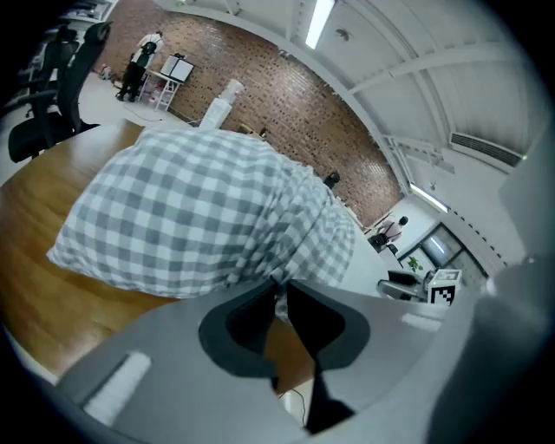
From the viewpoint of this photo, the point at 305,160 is 3.2 m away.
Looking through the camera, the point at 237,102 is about 2.3 m away.
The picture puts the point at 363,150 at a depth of 3.0 m.
